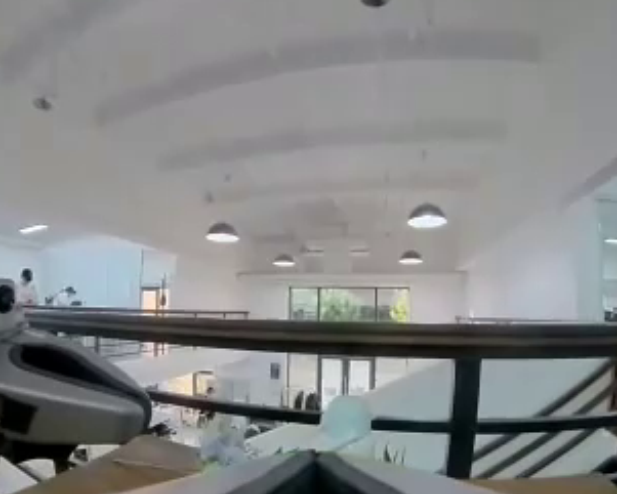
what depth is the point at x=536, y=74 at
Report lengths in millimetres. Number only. 2676
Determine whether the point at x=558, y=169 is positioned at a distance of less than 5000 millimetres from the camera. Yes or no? Yes
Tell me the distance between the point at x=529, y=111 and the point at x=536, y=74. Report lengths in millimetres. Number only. 418
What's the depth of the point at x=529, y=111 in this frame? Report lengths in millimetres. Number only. 2941
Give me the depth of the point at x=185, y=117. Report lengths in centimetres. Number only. 399.3
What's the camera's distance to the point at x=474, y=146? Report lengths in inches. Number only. 155.8
